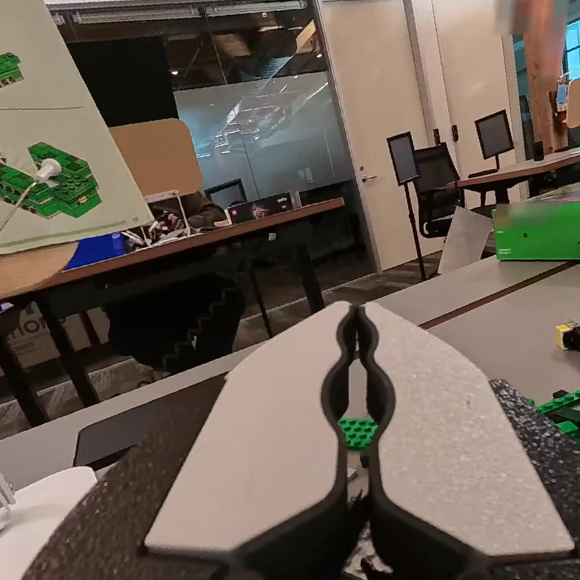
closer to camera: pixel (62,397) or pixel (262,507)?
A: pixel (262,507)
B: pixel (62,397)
A
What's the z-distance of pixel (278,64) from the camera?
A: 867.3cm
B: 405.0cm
B
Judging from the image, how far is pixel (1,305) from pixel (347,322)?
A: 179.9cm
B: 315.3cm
A
